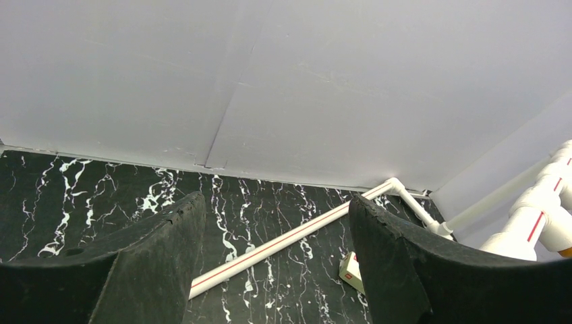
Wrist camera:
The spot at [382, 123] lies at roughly 68 centimetres from the camera.
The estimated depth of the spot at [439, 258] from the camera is 7 centimetres.
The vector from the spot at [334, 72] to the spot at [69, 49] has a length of 43 centimetres.
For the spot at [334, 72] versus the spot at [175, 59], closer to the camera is the spot at [175, 59].
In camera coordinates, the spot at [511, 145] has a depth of 81 centimetres.
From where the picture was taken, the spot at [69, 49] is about 42 centimetres away.
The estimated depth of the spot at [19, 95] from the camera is 46 centimetres.
